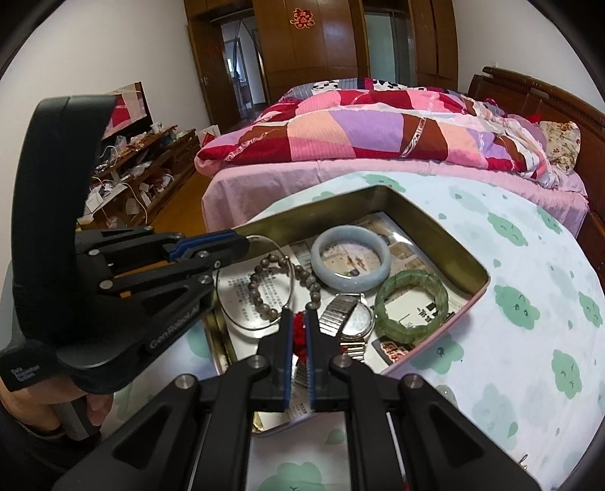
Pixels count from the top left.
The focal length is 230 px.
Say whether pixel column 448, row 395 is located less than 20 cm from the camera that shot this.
yes

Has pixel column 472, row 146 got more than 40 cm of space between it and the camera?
yes

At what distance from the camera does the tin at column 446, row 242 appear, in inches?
It's about 6.6 in away.

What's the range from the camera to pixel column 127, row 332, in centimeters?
Pixel column 127, row 332 sits about 6.5 cm away.

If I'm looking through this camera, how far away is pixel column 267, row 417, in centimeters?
It's roughly 12.3 cm from the lens.

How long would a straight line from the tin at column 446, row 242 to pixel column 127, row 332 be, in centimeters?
It's about 22.0 cm.

